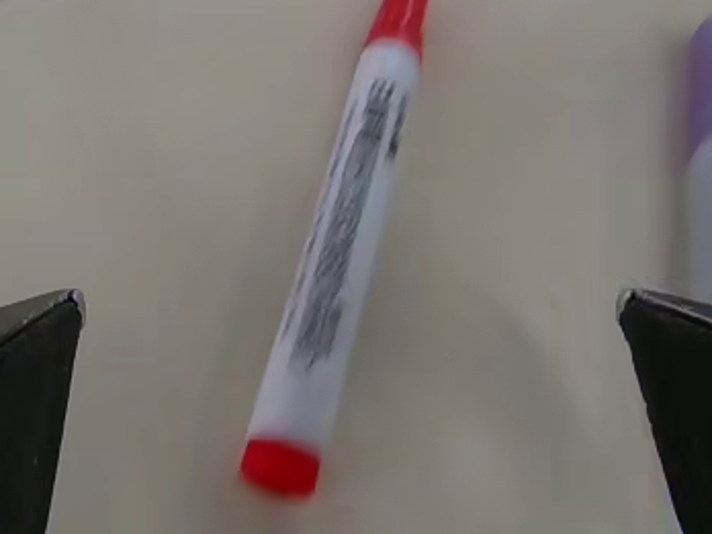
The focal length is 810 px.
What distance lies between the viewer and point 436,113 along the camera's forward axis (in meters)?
0.186

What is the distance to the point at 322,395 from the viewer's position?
0.144m

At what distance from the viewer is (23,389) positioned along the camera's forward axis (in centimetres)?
7.8

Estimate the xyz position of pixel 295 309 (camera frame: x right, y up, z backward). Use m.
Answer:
(-0.012, -0.008, -0.151)

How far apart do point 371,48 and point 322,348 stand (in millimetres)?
75

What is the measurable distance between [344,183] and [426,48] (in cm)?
5.0

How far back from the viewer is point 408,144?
18.1 cm

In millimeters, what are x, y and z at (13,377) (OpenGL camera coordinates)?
(-33, -11, -76)

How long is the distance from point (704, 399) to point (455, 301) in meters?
0.078

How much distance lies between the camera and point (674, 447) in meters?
0.094

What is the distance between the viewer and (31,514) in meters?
0.080

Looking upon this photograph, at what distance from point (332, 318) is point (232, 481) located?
0.113 feet

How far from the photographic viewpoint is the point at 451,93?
0.189 meters

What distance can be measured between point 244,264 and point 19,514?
0.093 m

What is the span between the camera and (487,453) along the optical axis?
0.488 feet

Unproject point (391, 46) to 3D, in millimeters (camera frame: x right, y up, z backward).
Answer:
(8, 49, -182)

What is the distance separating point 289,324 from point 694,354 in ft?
0.253

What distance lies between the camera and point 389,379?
15.5 centimetres
